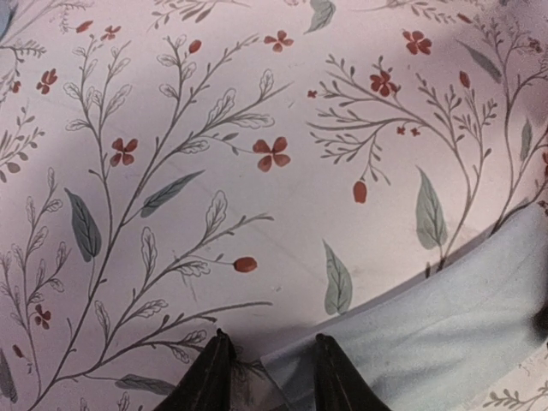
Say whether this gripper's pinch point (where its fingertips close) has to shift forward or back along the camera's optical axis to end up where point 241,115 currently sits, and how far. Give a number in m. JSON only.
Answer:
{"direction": "forward", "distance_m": 0.018}

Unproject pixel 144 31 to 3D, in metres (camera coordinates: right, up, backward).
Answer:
(-0.065, 0.087, -0.123)

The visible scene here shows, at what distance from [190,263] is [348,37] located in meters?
0.119

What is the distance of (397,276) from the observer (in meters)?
0.099

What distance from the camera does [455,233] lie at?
10.1 centimetres

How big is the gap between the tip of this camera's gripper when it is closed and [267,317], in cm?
1.2

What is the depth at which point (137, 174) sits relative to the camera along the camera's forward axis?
0.109 metres

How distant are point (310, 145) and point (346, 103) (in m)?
0.024

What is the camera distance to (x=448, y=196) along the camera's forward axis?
0.339ft

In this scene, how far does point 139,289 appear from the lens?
10.1 cm

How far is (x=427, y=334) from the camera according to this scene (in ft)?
0.306

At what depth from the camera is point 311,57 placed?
0.116 meters

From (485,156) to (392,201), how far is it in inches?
2.12

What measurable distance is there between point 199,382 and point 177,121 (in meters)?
0.095

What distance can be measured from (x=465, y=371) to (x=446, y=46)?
15.2 centimetres

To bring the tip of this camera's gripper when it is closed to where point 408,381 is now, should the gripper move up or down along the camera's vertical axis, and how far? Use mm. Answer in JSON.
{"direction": "down", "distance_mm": 18}

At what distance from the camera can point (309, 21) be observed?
119 millimetres

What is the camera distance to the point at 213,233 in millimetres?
104

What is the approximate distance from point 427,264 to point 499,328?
5.0cm

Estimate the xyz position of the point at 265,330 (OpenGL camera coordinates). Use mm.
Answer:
(-2, -46, -97)

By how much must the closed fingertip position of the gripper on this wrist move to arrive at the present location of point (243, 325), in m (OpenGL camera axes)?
(-0.010, 0.007, -0.004)

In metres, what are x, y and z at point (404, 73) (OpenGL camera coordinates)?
(0.060, 0.058, -0.113)
